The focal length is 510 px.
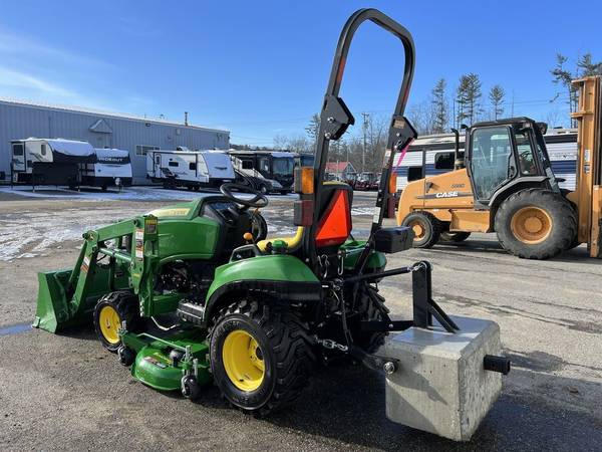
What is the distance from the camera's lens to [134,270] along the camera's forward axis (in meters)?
4.12

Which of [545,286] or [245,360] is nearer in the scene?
[245,360]

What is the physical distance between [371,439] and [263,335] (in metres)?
0.87

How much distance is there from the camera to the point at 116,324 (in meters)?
4.45

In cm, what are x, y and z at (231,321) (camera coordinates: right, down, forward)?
(-45, 61, 327)

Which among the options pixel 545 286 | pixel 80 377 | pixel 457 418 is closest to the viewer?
pixel 457 418

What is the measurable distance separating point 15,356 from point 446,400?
11.9ft

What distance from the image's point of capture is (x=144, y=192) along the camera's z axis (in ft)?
97.1

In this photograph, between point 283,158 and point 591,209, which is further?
point 283,158

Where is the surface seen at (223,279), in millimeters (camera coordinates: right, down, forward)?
(-512, 354, 3363)

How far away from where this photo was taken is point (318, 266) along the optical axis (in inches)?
133

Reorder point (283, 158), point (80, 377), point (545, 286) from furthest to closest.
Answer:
point (283, 158) > point (545, 286) > point (80, 377)

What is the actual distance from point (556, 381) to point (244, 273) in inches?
99.0

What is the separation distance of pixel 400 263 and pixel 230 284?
594cm

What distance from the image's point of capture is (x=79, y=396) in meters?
3.61

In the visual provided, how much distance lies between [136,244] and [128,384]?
107 centimetres

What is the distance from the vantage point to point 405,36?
3.53 meters

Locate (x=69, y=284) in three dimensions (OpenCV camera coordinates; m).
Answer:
(-2.29, 0.58, 5.05)

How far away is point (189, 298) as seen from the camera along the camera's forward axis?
13.2ft

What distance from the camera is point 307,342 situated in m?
3.18

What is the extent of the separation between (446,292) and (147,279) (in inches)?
161

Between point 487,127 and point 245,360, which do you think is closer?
point 245,360

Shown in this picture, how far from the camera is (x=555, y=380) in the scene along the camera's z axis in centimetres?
386
